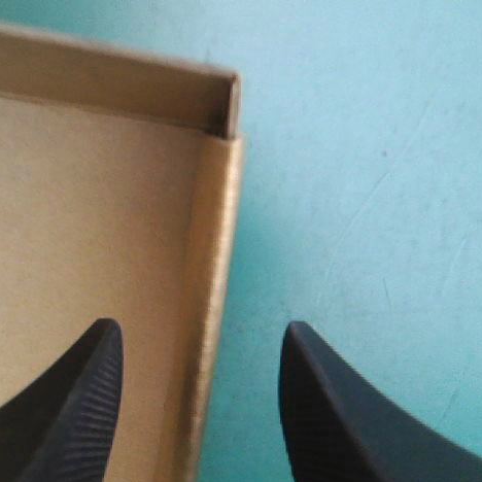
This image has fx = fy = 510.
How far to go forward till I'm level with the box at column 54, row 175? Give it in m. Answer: 0.094
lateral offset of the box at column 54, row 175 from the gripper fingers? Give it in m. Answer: left by 0.058
